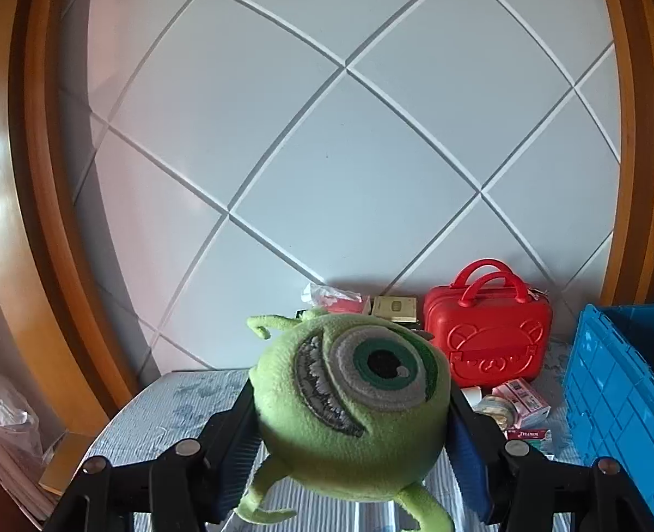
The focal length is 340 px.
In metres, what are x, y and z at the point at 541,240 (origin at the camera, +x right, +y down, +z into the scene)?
(0.573, -0.081, 0.769)

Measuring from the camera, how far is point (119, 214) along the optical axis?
2.486ft

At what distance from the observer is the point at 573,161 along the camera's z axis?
0.68 metres

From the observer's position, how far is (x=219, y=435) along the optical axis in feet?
0.26

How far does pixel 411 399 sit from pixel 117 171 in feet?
2.94

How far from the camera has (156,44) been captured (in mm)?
604

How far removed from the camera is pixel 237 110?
676 mm

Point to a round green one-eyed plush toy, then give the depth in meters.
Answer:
(350, 407), 0.081 meters

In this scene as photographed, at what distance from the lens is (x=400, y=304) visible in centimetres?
76.7

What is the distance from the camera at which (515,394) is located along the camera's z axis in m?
0.61

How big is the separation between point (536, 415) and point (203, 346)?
0.88 m

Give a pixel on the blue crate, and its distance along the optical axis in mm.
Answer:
[622, 418], 299 mm

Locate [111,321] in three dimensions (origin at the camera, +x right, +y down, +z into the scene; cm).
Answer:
(-67.4, 15.4, 87.4)

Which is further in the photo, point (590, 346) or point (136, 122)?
point (136, 122)

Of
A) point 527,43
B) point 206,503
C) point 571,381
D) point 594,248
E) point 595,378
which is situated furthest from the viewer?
point 594,248

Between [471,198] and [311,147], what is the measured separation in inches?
15.47

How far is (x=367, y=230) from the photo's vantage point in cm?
77.6

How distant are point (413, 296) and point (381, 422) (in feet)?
2.57

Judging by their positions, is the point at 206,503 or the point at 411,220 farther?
the point at 411,220
